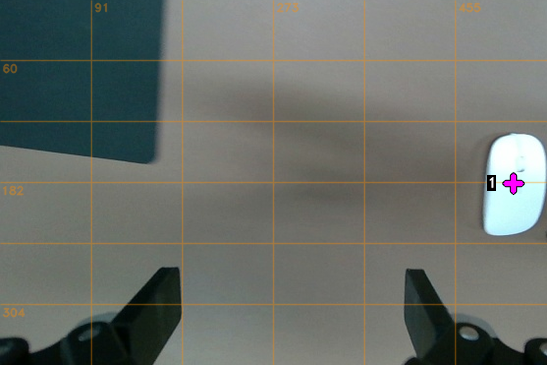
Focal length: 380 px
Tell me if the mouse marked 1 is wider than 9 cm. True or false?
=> False
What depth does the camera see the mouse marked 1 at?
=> Roughly 37.5 cm
